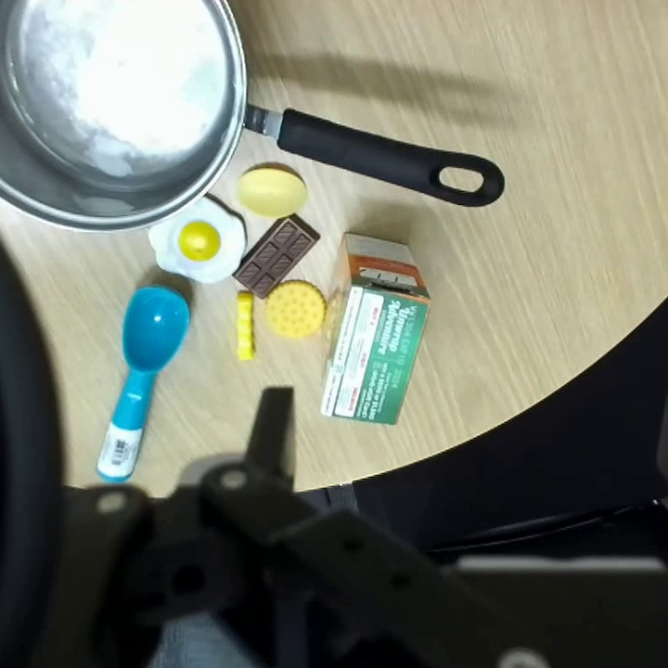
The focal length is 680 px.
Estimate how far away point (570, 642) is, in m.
0.083
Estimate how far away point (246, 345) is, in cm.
53.2
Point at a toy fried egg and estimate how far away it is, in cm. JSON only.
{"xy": [198, 239], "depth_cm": 49.9}
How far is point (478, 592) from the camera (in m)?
0.086
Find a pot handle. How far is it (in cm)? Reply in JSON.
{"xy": [400, 163], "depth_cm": 37.0}
